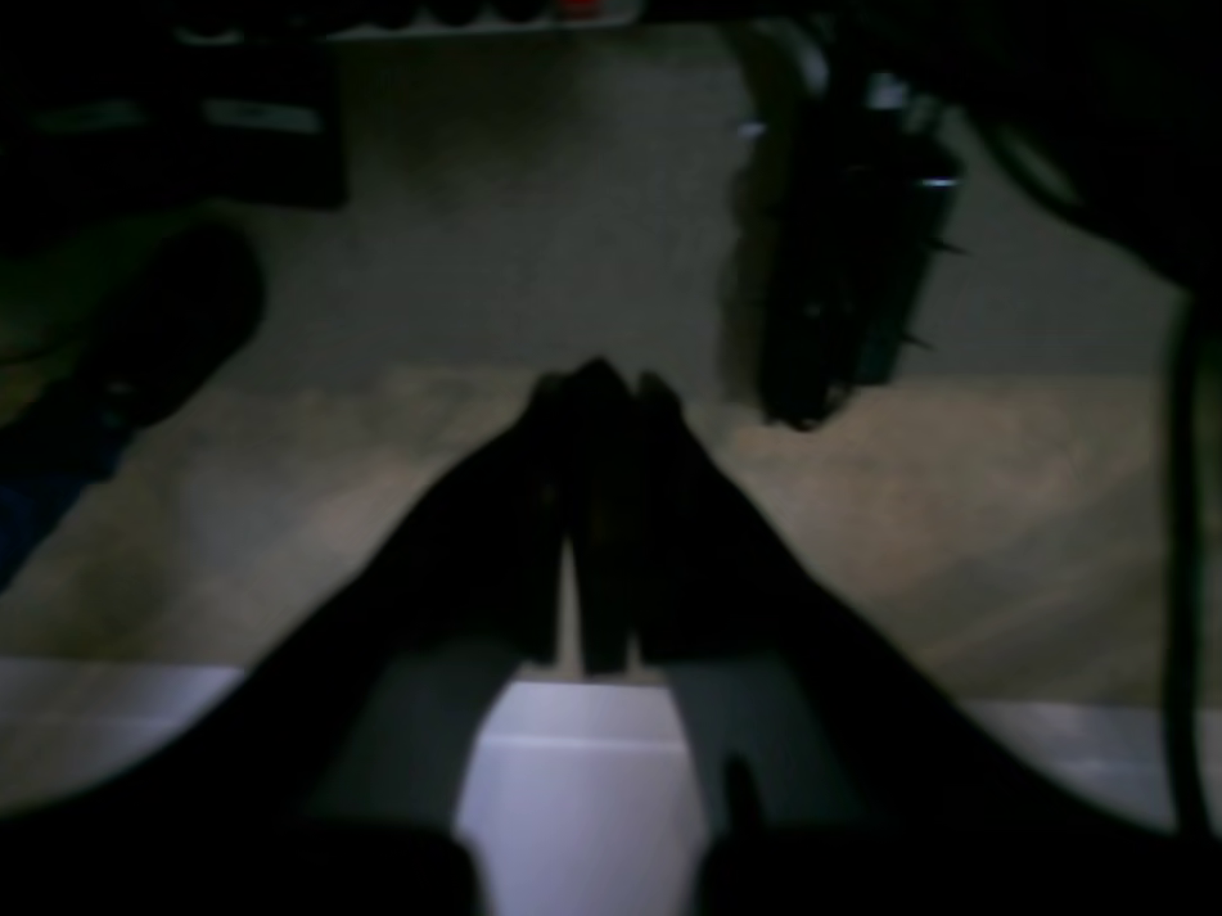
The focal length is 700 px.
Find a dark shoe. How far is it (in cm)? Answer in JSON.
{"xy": [181, 320], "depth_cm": 62.3}
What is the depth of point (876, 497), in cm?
83.6
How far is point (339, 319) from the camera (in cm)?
70.9
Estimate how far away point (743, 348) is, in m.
0.709
